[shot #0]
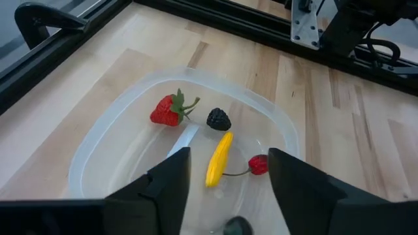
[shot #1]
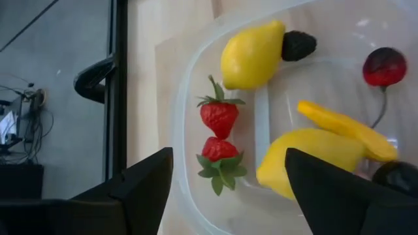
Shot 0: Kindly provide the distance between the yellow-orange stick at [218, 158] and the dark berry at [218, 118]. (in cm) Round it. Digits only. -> 4
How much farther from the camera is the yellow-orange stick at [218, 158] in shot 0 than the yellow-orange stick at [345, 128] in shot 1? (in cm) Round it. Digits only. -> 6
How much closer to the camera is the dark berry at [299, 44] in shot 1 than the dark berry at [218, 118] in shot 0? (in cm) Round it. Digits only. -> 6
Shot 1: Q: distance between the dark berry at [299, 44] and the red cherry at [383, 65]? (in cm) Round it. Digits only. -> 6
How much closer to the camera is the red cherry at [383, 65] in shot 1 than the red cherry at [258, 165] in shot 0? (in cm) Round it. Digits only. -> 8
